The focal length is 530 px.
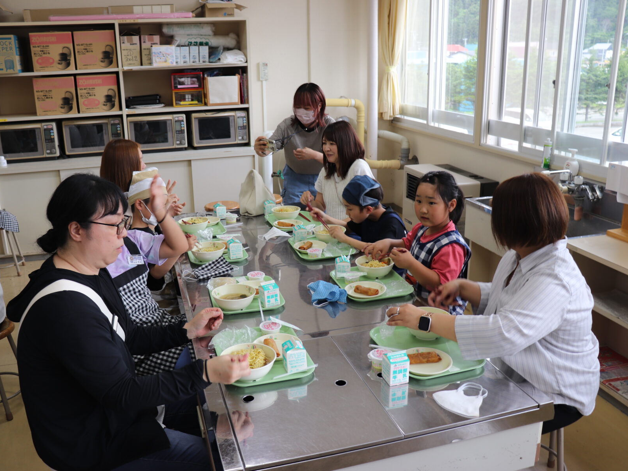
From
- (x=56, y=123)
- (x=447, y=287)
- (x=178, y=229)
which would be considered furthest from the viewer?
(x=56, y=123)

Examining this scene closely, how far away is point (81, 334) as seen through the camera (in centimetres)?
123

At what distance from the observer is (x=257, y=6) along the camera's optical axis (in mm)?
5024

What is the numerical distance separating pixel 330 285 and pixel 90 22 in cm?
355

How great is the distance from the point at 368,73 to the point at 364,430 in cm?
448

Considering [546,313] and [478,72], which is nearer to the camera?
[546,313]

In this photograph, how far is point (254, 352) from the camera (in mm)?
1501

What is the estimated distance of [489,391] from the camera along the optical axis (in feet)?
4.58

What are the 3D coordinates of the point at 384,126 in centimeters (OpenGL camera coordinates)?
(76, 116, -566)

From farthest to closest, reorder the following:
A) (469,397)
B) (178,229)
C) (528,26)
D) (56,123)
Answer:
(56,123) > (528,26) > (178,229) > (469,397)

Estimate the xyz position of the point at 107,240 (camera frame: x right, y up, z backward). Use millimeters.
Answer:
(-562, -13, -1416)

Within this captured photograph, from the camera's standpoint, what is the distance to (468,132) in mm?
4364

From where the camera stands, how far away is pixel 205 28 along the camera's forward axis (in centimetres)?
460

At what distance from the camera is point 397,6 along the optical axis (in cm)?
497

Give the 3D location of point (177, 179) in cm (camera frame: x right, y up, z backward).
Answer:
(-123, 50, -471)

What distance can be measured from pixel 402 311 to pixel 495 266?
221cm

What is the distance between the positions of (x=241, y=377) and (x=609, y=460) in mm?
1698

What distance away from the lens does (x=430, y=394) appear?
138 centimetres

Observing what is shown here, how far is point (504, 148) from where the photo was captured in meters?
3.82

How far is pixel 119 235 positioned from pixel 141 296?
71 cm

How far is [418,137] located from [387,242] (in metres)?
3.01

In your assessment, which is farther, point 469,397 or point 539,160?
point 539,160
